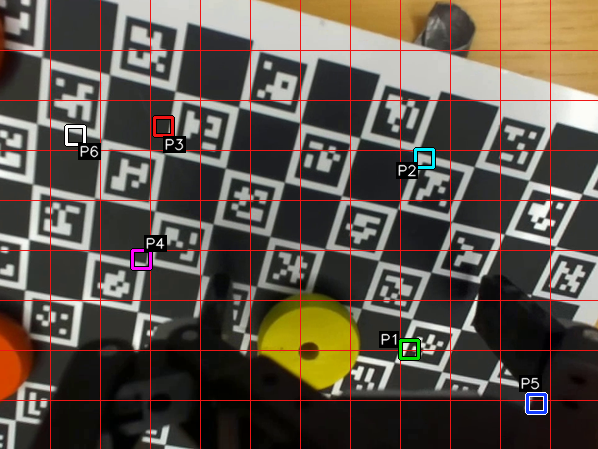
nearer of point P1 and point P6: Point P6.
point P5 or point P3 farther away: Point P3.
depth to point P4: 15.7 cm.
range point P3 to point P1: 12.2 cm.
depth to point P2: 15.3 cm.
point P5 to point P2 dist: 8.6 cm.
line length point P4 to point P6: 4.6 cm.
